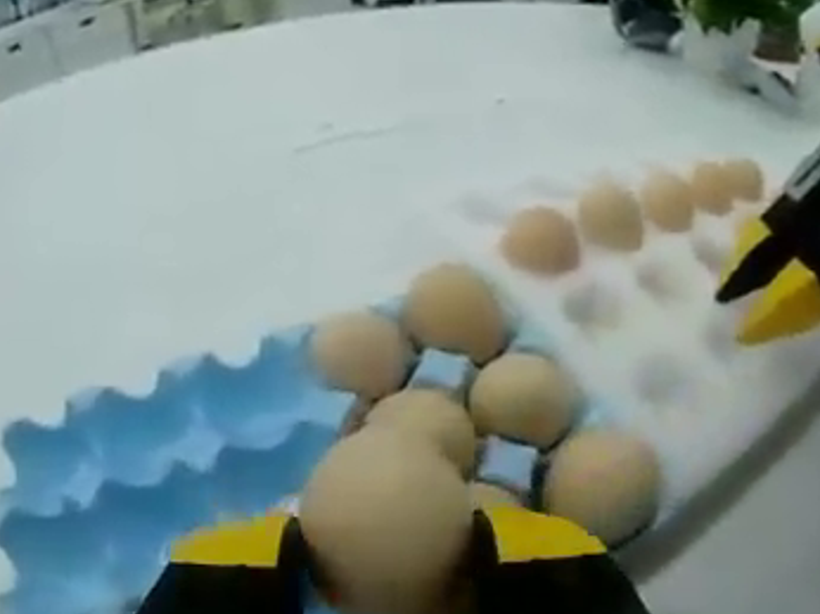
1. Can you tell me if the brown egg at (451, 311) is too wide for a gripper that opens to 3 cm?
Yes.
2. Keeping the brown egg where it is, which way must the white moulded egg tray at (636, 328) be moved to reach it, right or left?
Left.
